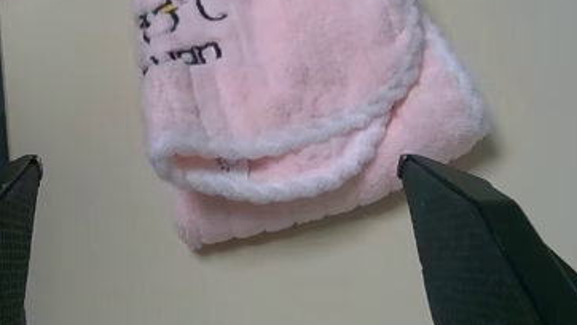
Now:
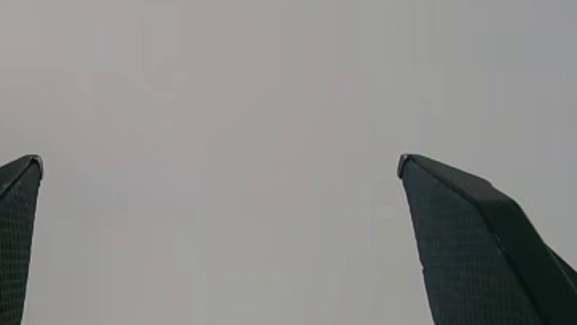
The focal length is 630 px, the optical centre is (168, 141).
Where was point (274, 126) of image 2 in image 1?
hidden
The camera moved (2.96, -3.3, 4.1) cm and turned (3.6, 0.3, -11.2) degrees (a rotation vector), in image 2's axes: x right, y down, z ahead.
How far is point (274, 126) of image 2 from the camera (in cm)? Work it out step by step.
In image 1: hidden, so can't triangulate
Depth ≈ 30.7 cm
